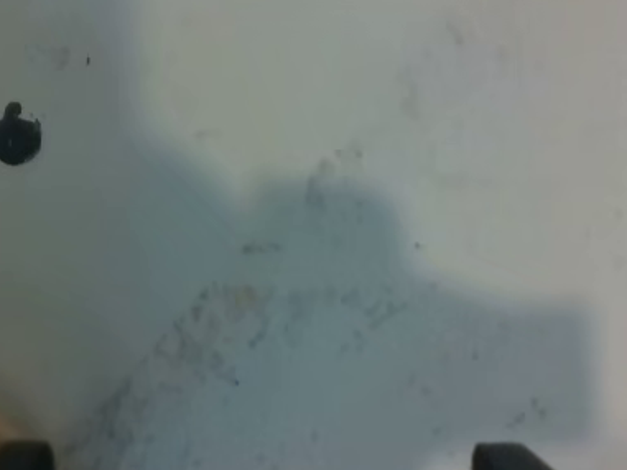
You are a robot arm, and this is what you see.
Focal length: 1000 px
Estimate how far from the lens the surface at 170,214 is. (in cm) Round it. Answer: About 18cm from the camera.
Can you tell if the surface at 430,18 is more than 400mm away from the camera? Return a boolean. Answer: False
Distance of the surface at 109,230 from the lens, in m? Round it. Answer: Somewhere near 0.18m.
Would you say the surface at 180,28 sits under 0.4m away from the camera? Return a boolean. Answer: True
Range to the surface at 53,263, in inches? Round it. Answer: Its depth is about 7in.
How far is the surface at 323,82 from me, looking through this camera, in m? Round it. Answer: The camera is 0.19m from the surface at 323,82.
